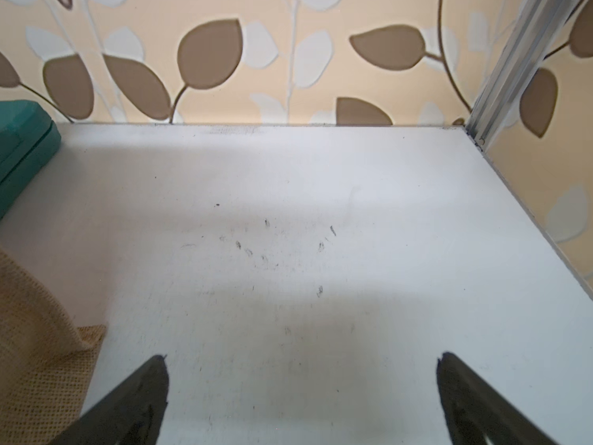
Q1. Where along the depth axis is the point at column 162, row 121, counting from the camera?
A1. 0.437 m

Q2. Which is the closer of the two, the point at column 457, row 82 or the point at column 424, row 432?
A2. The point at column 424, row 432

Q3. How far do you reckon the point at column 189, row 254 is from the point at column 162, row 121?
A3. 0.280 m

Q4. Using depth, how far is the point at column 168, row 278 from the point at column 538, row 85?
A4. 0.508 m

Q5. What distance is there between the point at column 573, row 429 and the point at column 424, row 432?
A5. 0.101 m

